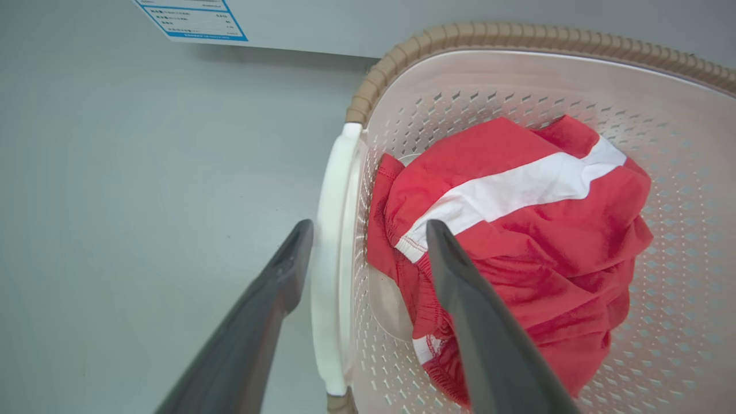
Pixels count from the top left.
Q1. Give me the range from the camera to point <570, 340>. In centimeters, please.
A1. around 15.8 cm

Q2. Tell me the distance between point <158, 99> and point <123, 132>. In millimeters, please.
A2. around 43 mm

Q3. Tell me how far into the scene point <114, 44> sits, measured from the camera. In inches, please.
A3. around 10.1 in

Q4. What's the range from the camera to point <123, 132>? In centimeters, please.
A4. around 24.8 cm

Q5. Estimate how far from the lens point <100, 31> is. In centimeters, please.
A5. around 25.6 cm

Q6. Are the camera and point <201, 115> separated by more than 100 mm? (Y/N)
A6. Y

